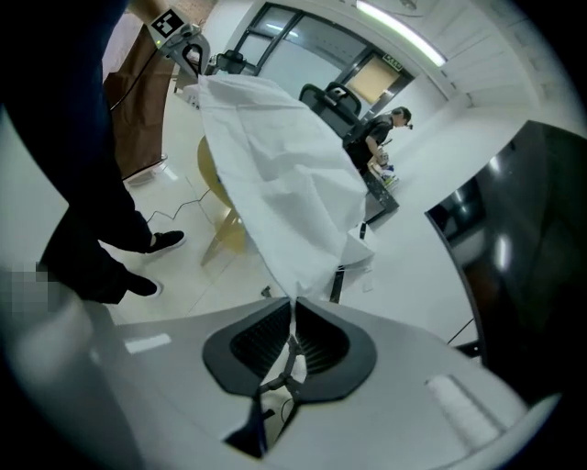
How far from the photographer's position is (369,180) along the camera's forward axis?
4.051 ft

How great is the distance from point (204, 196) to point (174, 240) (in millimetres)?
465

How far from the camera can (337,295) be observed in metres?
1.180

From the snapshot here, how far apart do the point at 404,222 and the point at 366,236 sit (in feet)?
1.316

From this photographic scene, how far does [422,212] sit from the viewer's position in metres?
0.940

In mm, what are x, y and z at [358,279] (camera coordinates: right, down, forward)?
(566, 447, 1121)

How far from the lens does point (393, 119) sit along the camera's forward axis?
1.057 metres

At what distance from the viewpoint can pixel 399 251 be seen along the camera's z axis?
93.1 centimetres

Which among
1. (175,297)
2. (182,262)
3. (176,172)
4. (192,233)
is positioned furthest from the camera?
(176,172)

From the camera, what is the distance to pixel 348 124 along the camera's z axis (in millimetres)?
707

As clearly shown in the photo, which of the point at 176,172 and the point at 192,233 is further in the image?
the point at 176,172

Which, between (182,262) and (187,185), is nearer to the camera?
(182,262)

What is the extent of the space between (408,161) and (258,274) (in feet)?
8.137

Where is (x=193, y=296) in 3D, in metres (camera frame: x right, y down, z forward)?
(-0.587, 0.397, 0.655)

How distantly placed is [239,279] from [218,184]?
0.751 m

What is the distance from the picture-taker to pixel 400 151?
1.695m

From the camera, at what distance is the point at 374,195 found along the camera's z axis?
4.233 ft
